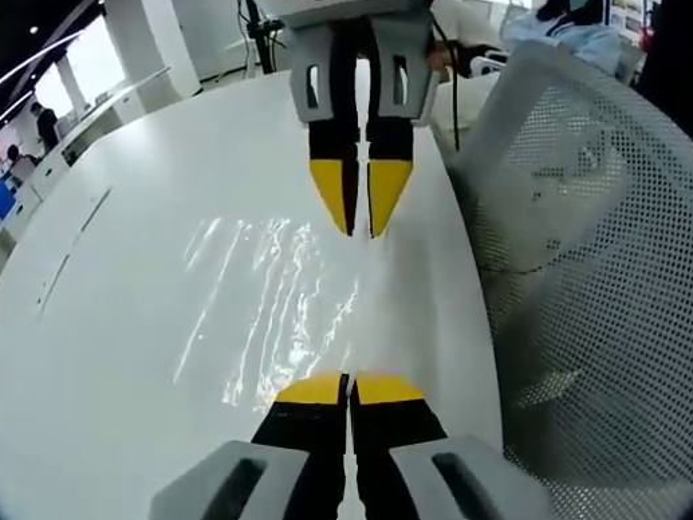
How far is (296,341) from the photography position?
193mm

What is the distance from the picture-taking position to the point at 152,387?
0.578 feet

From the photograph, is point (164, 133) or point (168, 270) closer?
point (168, 270)

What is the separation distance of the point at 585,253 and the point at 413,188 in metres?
0.18

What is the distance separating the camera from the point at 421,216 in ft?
0.81

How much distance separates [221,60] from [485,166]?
4629mm

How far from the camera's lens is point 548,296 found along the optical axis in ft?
0.52

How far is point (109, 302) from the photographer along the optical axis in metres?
0.24

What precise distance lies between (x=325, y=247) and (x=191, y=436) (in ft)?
0.62

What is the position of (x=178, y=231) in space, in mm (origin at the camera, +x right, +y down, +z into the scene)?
(-193, -31, 286)

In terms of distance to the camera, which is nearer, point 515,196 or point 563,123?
point 563,123

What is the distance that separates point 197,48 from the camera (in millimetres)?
2974

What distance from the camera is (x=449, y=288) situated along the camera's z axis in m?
0.20

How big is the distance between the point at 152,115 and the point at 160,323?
0.89m

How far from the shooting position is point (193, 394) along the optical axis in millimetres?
173

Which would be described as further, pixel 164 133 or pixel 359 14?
pixel 164 133

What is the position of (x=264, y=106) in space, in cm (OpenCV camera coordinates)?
(-15.9, -29.5, 47.8)

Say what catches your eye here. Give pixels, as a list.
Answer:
- clear plastic zip bag [278, 292]
- white round worktop [95, 320]
